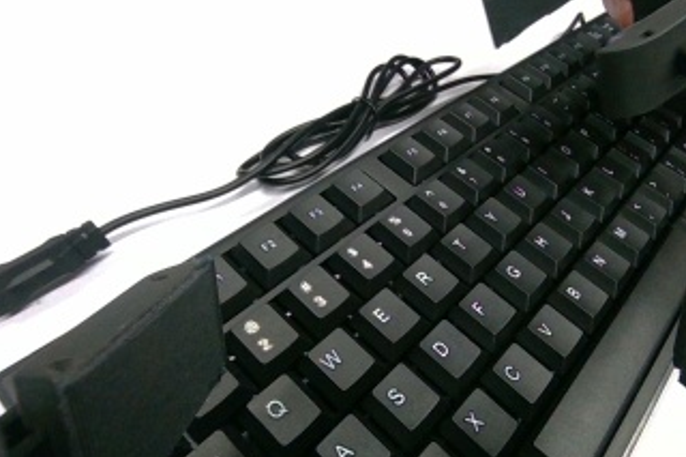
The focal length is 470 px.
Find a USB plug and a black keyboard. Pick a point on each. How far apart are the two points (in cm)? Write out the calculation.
USB plug: pixel (24, 277), depth ≈ 13.4 cm
Black keyboard: pixel (453, 290), depth ≈ 14.4 cm
Gap in the image plane ≈ 12.6 cm
Depth gap = 14.4 − 13.4 = 1.0 cm
Total distance = √(gap in the image plane² + depth gap²) = √(12.6² + 1.0²) = 12.6 cm
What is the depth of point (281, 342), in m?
0.123
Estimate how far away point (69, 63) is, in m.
0.216
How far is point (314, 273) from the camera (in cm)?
13.8
